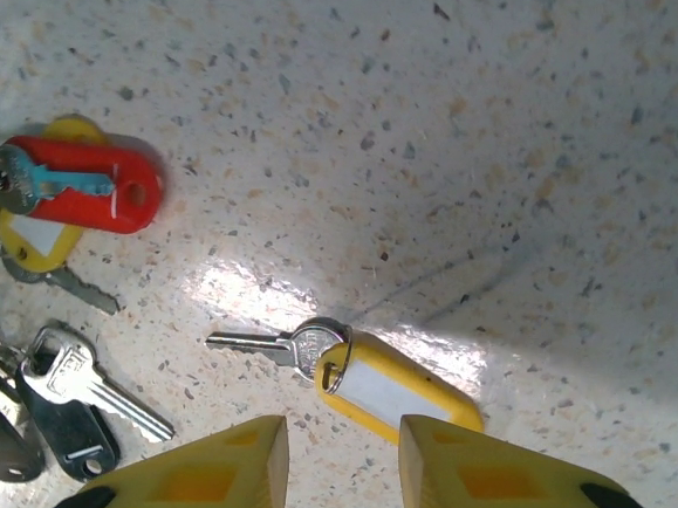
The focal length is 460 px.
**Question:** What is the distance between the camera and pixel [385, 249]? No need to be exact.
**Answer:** ~11 centimetres

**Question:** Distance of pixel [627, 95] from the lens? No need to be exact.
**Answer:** ~9 centimetres

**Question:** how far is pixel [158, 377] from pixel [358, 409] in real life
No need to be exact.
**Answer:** ~6 centimetres

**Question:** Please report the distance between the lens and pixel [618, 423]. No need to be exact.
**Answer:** ~11 centimetres

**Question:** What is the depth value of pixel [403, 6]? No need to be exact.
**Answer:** ~10 centimetres

